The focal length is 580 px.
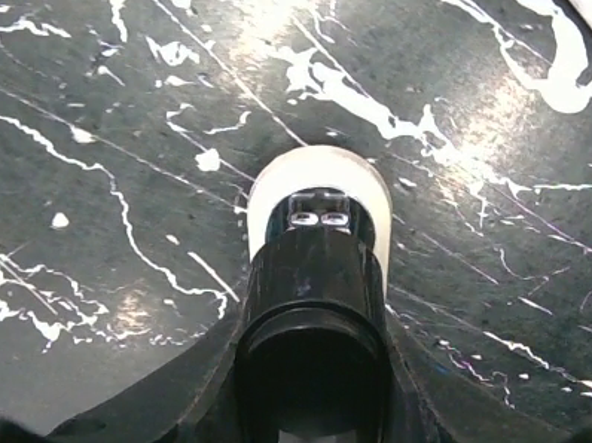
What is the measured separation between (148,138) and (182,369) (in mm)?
86

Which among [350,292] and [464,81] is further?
[464,81]

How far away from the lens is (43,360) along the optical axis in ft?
0.620

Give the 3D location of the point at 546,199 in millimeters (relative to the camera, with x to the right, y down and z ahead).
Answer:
(73, -6, 165)

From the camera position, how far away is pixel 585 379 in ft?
0.593

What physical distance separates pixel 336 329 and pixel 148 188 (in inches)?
3.21

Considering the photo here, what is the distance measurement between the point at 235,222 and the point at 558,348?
4.26 inches

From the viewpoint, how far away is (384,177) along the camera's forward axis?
0.546 ft

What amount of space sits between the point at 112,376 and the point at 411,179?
0.374ft

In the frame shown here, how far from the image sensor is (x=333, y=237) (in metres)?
0.133

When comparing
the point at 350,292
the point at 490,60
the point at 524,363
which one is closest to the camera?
the point at 350,292

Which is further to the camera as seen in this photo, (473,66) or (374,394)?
(473,66)

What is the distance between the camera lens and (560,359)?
17.9 centimetres

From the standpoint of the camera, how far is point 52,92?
0.165 metres

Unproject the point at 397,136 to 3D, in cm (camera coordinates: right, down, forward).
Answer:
(2.9, -2.4, 16.3)

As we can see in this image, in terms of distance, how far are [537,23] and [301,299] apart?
9.9cm

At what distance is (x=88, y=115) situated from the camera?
166 millimetres

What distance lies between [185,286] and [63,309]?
4.0cm

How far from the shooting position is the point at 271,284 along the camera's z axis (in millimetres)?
122

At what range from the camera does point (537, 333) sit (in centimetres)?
17.7

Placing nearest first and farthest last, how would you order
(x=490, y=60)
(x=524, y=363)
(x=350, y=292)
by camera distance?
(x=350, y=292) < (x=490, y=60) < (x=524, y=363)

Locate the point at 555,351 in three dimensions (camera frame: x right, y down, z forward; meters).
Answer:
(0.082, 0.041, 0.178)

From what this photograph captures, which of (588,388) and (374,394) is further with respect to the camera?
(588,388)
